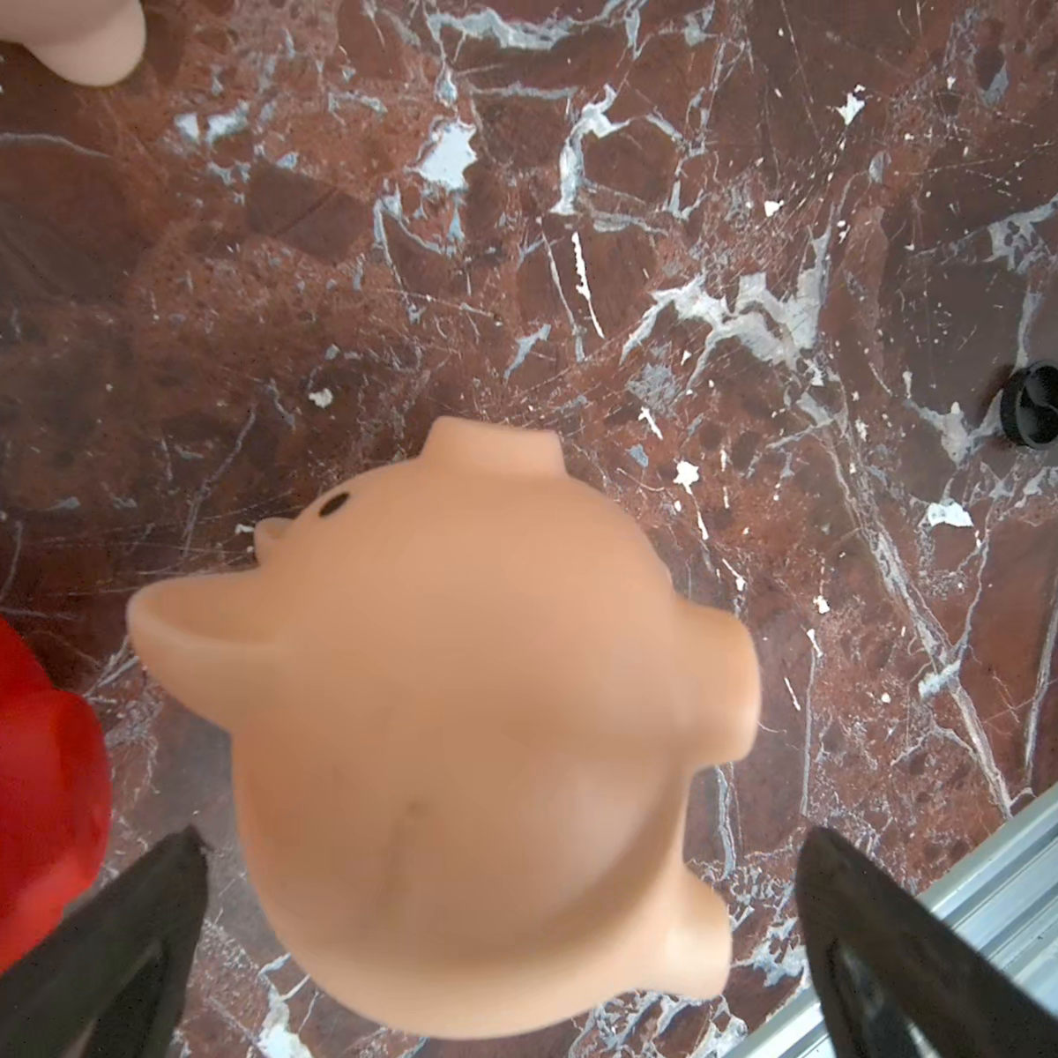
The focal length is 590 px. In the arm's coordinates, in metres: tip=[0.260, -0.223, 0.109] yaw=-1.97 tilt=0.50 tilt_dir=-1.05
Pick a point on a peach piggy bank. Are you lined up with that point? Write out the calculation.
Peach piggy bank: at (85, 38)
Going straight down, the gripper lands at: (498, 863)
Offset right in the picture ~ -0.073 m
Offset up in the picture ~ 0.154 m
Picture right, in the arm's axes = (cos(yaw), sin(yaw)) = (cos(-1.97), sin(-1.97)) = (-0.389, -0.921)
Picture up, in the arm's axes = (-sin(yaw), cos(yaw)) = (0.921, -0.389)
Move = offset right * picture right + offset up * picture up = -0.073 * (-0.389, -0.921) + 0.154 * (0.921, -0.389) = (0.170, 0.007) m
Goal = tip + move = (0.260, -0.223) + (0.170, 0.007) = (0.430, -0.216) m
Distance to move = sqrt(0.170**2 + 0.007**2) = 0.170 m
Lined up (within 0.02 m)? 0.170 >= 0.02, so no
